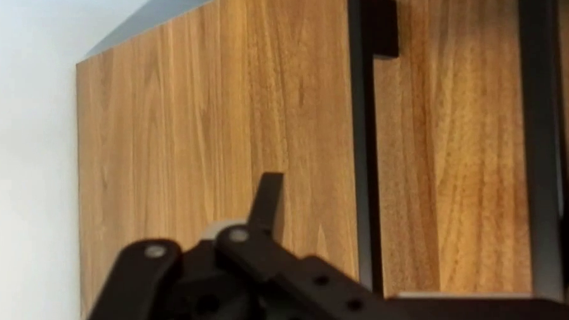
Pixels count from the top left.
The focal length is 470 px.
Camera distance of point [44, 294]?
roughly 67.6 cm
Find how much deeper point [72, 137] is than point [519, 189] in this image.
roughly 48.3 cm
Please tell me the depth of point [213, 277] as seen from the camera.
roughly 11.4 cm
